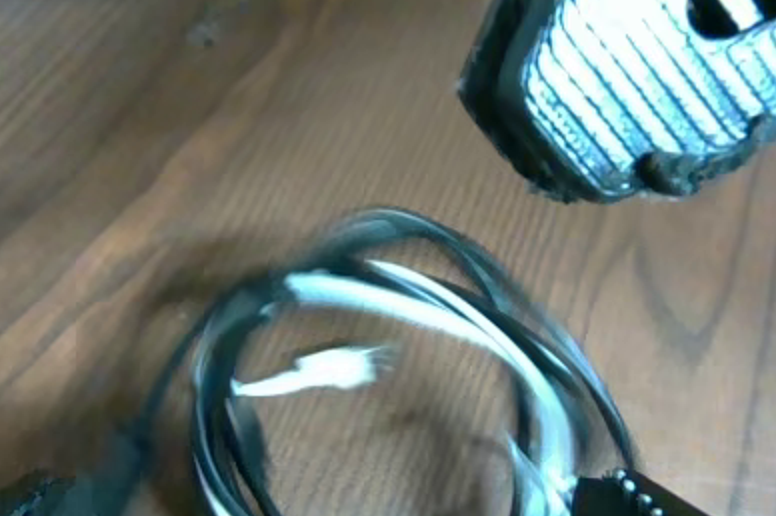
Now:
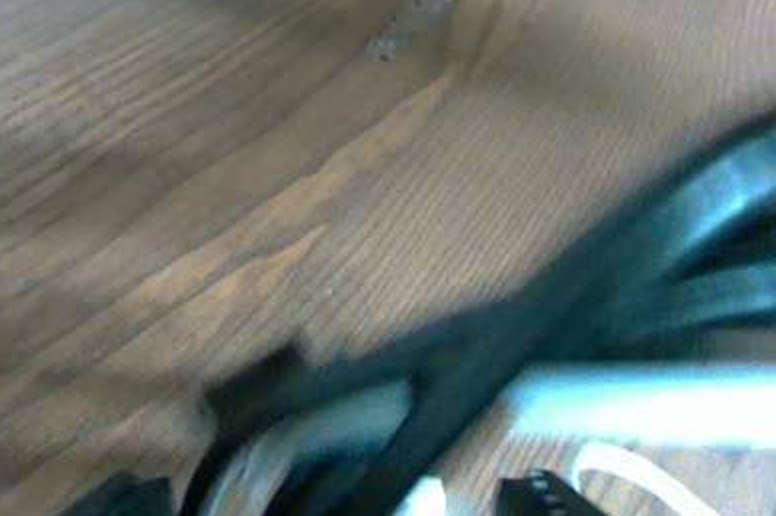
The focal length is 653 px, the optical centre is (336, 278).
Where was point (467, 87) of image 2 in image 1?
[310, 44]
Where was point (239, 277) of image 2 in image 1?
[78, 329]
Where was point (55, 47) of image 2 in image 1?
out of view
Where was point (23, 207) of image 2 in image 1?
out of view
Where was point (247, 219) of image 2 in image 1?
[76, 265]
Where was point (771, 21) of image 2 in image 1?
out of view
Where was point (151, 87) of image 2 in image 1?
out of view
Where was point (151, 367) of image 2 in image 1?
out of view
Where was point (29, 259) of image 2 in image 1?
out of view
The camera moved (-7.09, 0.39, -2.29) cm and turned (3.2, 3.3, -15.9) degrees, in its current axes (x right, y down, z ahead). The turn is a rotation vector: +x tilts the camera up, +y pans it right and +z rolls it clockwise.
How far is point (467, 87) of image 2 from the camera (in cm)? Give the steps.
Same point in image 1: (310, 44)
Lens distortion: small
Without the rotation = (310, 44) rotated by (-3.2, -3.3, 15.9) degrees = (333, 80)
Disparity in x = 333 − 467 = -134 px
Pixels from centre = 333 − 336 = -3 px
Depth = (focal length × move right − pixels from centre × move ahead) ÷ disparity = (653 × (-7.09) − (-3) × (-2.29)) ÷ (-134) = (-4629.77 − 6.87) ÷ (-134) = -4636.64 ÷ (-134) = 34.6 cm
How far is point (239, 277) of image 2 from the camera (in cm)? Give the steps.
Same point in image 1: (78, 329)
Lens distortion: small
Without the rotation = (78, 329) rotated by (-3.2, -3.3, 15.9) degrees = (24, 287)
Disparity in x = 24 − 239 = -215 px
Pixels from centre = 24 − 336 = -312 px
Depth = (focal length × move right − pixels from centre × move ahead) ÷ disparity = (653 × (-7.09) − (-312) × (-2.29)) ÷ (-215) = (-4629.77 − 714.48) ÷ (-215) = -5344.25 ÷ (-215) = 24.9 cm
